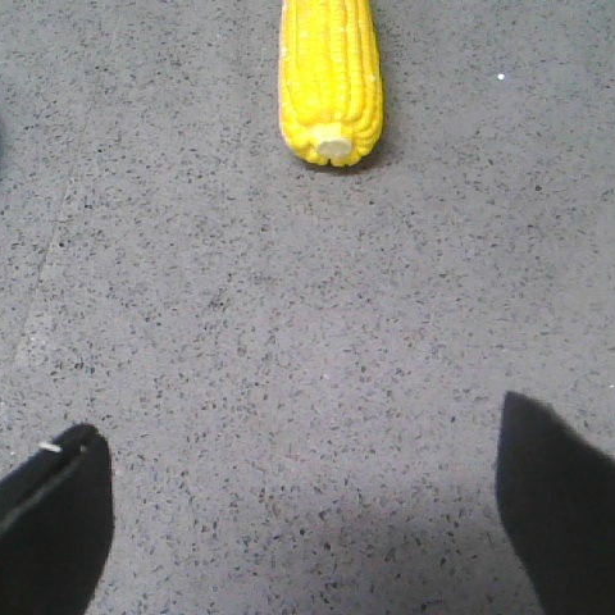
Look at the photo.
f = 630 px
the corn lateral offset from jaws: right by 1.2 centimetres
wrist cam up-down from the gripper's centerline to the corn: up by 7.0 centimetres
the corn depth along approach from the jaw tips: 22.5 centimetres
